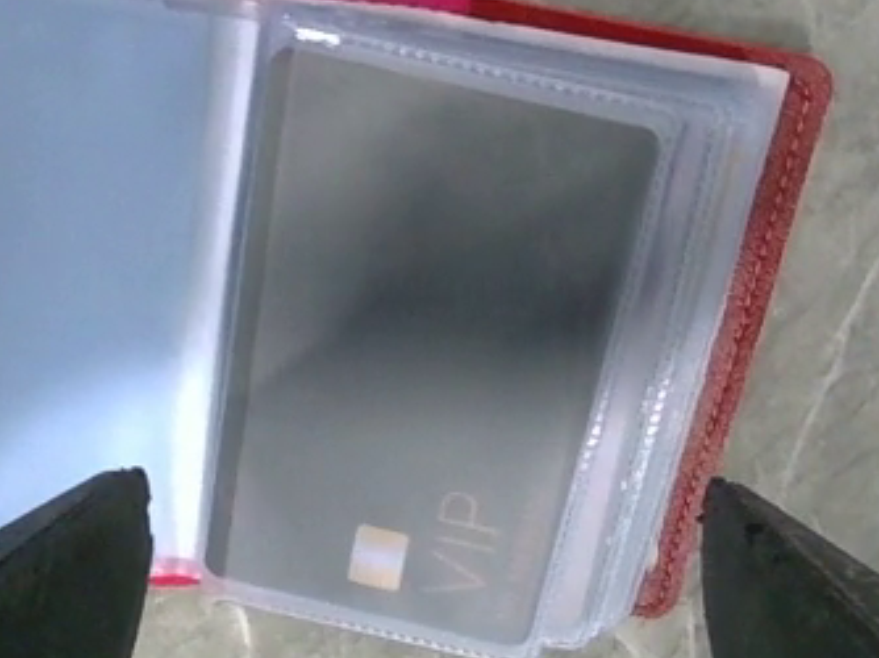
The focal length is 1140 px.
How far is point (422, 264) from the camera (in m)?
0.160
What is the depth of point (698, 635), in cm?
23.1
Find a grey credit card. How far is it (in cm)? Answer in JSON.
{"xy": [443, 198], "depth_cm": 15.6}
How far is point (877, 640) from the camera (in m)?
0.091
